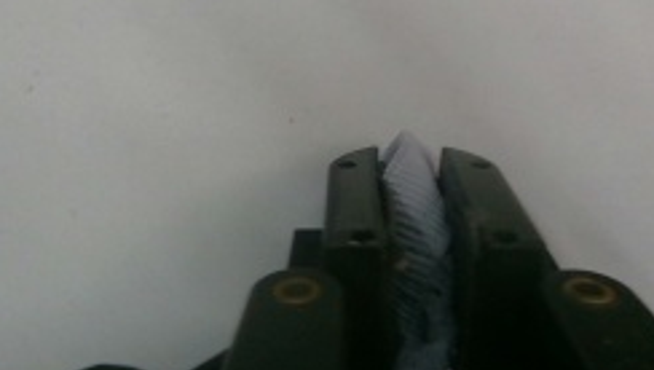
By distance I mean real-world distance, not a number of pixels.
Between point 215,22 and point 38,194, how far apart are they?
0.049 meters

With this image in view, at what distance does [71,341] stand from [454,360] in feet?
0.217

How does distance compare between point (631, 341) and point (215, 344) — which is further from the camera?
point (215, 344)

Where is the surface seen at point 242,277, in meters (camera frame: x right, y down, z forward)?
(-0.015, 0.017, 0.109)

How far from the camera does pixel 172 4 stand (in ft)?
0.410

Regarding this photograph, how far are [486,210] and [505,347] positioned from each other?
0.018 m

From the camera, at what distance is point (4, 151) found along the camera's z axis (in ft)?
0.372

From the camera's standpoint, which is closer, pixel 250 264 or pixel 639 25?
pixel 250 264

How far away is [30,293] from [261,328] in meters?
0.062

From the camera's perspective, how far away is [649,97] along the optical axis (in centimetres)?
12.5

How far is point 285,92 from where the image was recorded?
0.120 m

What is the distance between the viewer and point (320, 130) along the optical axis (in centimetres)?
11.8

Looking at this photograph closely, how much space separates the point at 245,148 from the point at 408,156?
0.033 m

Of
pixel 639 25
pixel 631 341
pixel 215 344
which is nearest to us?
pixel 631 341

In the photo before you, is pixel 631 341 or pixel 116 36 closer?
pixel 631 341

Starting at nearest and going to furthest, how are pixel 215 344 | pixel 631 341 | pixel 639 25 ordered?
pixel 631 341 < pixel 215 344 < pixel 639 25

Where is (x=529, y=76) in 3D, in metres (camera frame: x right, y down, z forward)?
(0.044, -0.024, 0.125)

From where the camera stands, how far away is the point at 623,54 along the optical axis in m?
0.128

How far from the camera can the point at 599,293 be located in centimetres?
6.7

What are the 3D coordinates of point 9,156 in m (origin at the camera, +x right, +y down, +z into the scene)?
(-0.060, -0.005, 0.113)

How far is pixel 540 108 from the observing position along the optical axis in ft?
0.402

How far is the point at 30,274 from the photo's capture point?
10.7 cm

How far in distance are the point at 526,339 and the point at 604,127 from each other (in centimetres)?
6.9
